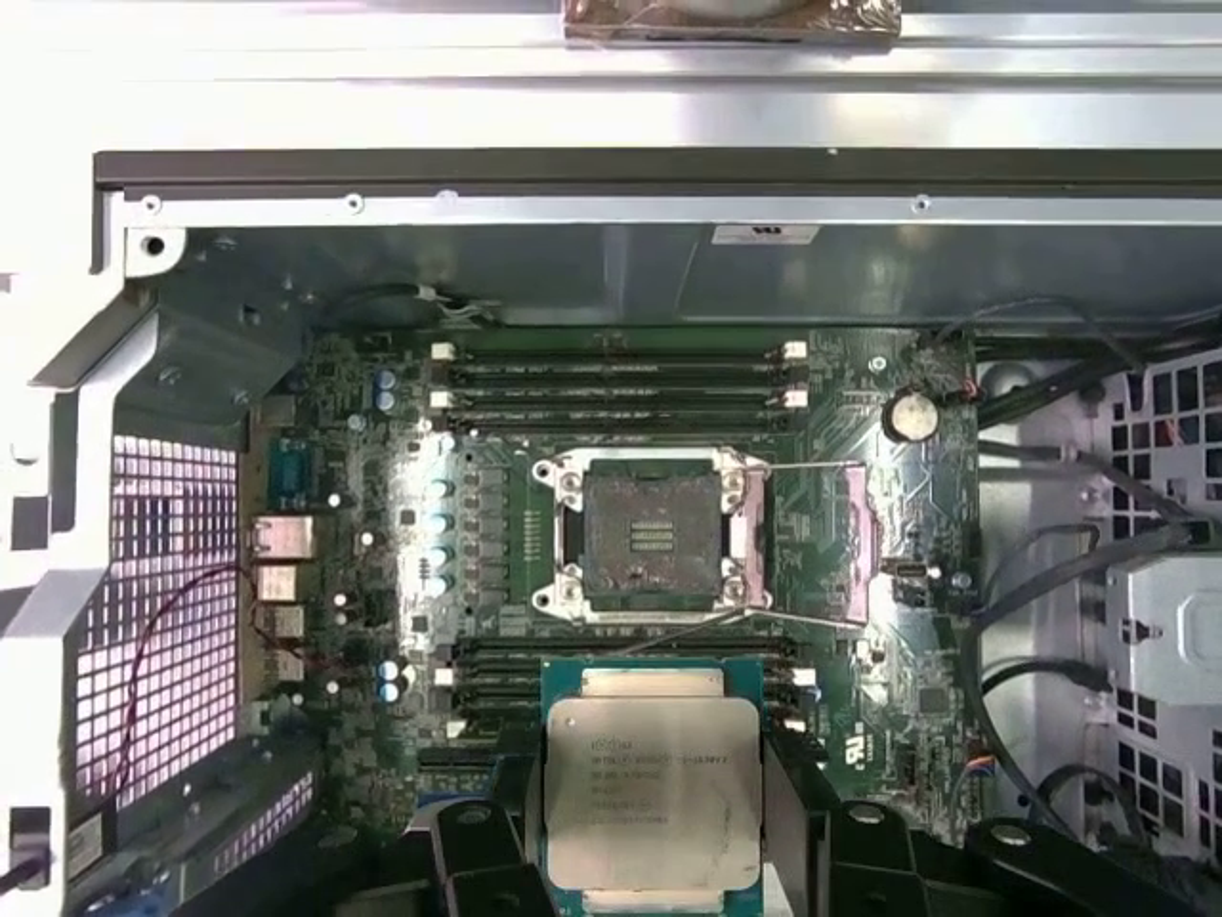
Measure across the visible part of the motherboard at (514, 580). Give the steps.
Actual span ≈ 30.1 cm
Endpoints: (261, 582), (977, 579)
Span in pixels = √((977 - 261)² + (582 - 579)²) = 716 px
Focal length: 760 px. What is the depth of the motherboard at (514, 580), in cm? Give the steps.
Depth = focal length × actual span / span in pixels = 760 × 30.1 / 716 = 31.9 cm
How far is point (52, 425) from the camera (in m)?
0.197
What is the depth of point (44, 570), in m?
0.194
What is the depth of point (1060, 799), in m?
0.339
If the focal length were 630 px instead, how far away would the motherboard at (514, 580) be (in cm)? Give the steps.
Depth = focal length × actual span / span in pixels = 630 × 30.1 / 716 = 26.5 cm
